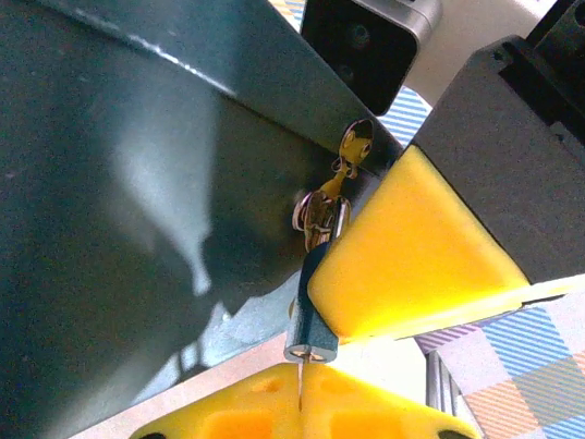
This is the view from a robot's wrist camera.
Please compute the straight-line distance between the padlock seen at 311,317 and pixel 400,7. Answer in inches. 4.1 inches
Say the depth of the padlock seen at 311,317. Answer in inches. 3.7 inches
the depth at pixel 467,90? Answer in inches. 3.7 inches
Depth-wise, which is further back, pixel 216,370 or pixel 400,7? Pixel 216,370
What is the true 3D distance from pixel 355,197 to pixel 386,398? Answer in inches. 2.3 inches
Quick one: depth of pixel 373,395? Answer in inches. 2.9 inches
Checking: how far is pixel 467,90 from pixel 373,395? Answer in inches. 2.6 inches
